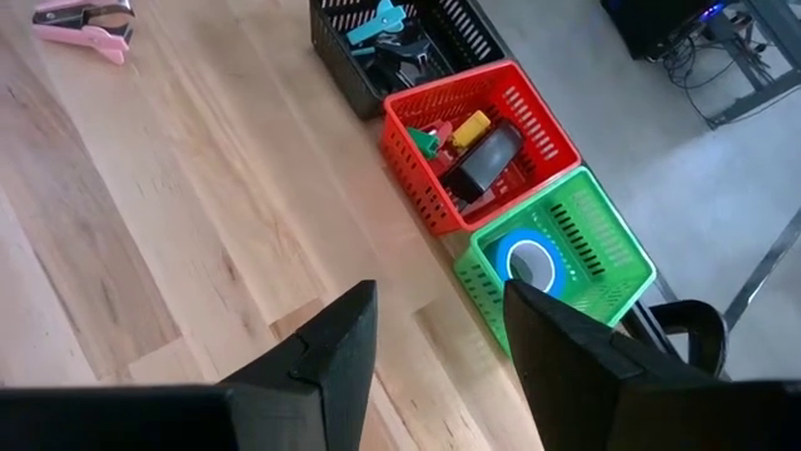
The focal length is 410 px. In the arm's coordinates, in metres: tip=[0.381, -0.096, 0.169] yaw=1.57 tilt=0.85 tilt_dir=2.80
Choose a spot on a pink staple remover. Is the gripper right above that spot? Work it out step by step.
Pink staple remover: pixel (79, 23)
Where the gripper would land: (323, 363)
Gap right in the picture ≈ -0.184 m
Gap up in the picture ≈ 0.201 m
Picture right, in the arm's axes = (cos(yaw), sin(yaw)) = (cos(1.57), sin(1.57)) = (0.001, 1.000)
Picture up, in the arm's axes = (-sin(yaw), cos(yaw)) = (-1.000, 0.001)
Move = gap right × picture right + gap up × picture up = -0.184 × (0.001, 1.000) + 0.201 × (-1.000, 0.001) = (-0.201, -0.184) m
Goal = tip + move = (0.381, -0.096) + (-0.201, -0.184) = (0.180, -0.280) m
Distance to move = √((-0.201)² + (-0.184)²) = 0.273 m
Lined up (within 0.02 m)? 0.273 ≥ 0.02, so no
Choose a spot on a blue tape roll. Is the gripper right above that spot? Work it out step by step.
Blue tape roll: pixel (523, 256)
Where the gripper would land: (323, 363)
Gap right in the picture ≈ 0.131 m
Gap up in the picture ≈ 0.076 m
Picture right, in the arm's axes = (cos(yaw), sin(yaw)) = (cos(1.57), sin(1.57)) = (0.001, 1.000)
Picture up, in the arm's axes = (-sin(yaw), cos(yaw)) = (-1.000, 0.001)
Move = gap right × picture right + gap up × picture up = 0.131 × (0.001, 1.000) + 0.076 × (-1.000, 0.001) = (-0.076, 0.131) m
Goal = tip + move = (0.381, -0.096) + (-0.076, 0.131) = (0.305, 0.035) m
Distance to move = √((-0.076)² + 0.131²) = 0.151 m
Lined up (within 0.02 m)? 0.151 ≥ 0.02, so no
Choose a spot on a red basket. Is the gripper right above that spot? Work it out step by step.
Red basket: pixel (493, 89)
Where the gripper would land: (323, 363)
Gap right in the picture ≈ 0.130 m
Gap up in the picture ≈ 0.245 m
Picture right, in the arm's axes = (cos(yaw), sin(yaw)) = (cos(1.57), sin(1.57)) = (0.001, 1.000)
Picture up, in the arm's axes = (-sin(yaw), cos(yaw)) = (-1.000, 0.001)
Move = gap right × picture right + gap up × picture up = 0.130 × (0.001, 1.000) + 0.245 × (-1.000, 0.001) = (-0.245, 0.130) m
Goal = tip + move = (0.381, -0.096) + (-0.245, 0.130) = (0.136, 0.034) m
Distance to move = √((-0.245)² + 0.130²) = 0.277 m
Lined up (within 0.02 m)? 0.277 ≥ 0.02, so no
